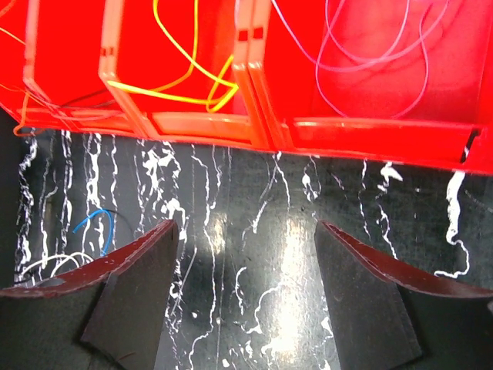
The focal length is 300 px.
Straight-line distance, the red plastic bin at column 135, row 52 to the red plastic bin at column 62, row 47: 0.122m.
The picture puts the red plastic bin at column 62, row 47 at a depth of 0.288m.
